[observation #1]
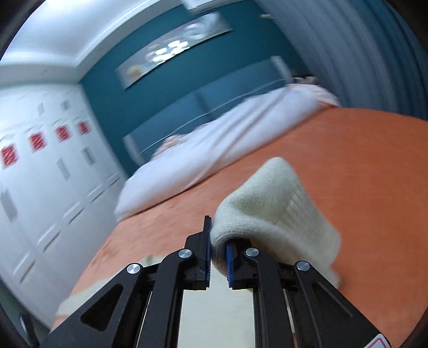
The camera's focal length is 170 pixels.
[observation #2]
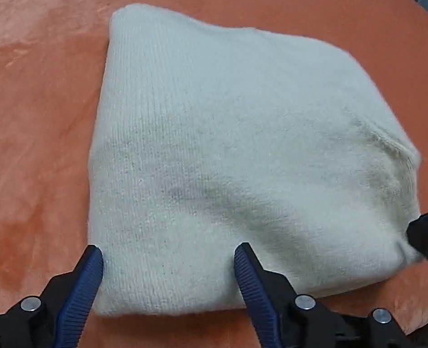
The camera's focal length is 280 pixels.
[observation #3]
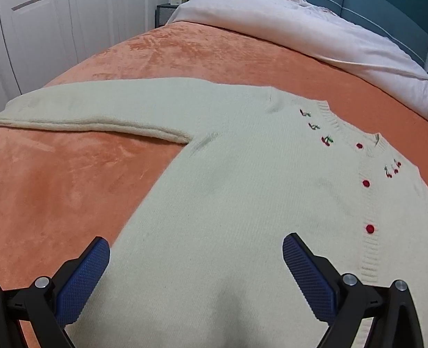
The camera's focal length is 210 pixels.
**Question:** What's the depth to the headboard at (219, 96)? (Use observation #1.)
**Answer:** 155.6 cm

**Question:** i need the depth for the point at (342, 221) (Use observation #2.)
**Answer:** 14.7 cm

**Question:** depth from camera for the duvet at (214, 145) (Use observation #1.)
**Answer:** 87.2 cm

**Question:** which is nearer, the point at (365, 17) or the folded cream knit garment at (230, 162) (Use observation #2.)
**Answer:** The folded cream knit garment at (230, 162)

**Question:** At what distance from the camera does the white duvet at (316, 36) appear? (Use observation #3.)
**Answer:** 63.7 cm

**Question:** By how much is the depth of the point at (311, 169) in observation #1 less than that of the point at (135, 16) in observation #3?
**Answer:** 76.7 cm

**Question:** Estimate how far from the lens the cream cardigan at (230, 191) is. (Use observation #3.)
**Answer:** 22.0 cm

